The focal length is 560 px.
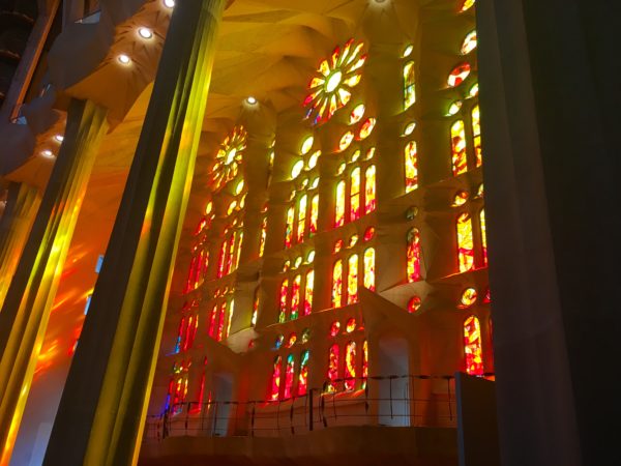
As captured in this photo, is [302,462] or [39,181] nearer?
[302,462]

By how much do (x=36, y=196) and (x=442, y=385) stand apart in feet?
43.5

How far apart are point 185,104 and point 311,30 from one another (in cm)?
1014

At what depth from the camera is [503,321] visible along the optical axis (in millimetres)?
2418

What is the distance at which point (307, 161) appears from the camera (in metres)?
16.4

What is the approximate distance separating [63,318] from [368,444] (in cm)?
1328

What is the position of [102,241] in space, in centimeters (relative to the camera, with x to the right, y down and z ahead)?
(-720, 31, 1939)

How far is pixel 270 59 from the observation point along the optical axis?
54.5 feet

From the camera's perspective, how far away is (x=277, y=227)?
15977 millimetres

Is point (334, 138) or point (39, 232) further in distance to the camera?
point (334, 138)

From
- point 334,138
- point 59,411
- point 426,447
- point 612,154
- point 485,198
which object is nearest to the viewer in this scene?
point 612,154

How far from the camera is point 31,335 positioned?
1084 cm

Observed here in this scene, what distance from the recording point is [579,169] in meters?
2.26

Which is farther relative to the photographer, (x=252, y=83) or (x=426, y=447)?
(x=252, y=83)

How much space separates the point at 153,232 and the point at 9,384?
5.55 m

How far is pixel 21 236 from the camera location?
15797 millimetres

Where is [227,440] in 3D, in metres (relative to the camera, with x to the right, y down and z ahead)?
(-1.60, 3.98, 10.73)

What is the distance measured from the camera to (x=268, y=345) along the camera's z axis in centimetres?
1432

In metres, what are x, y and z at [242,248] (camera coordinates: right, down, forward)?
(-2.02, 0.45, 16.62)

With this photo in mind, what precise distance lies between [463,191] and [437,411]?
4.26 meters

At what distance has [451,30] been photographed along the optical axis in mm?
12820

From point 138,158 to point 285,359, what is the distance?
7744 mm

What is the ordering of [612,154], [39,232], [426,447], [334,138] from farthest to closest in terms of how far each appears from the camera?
[334,138] > [39,232] > [426,447] > [612,154]
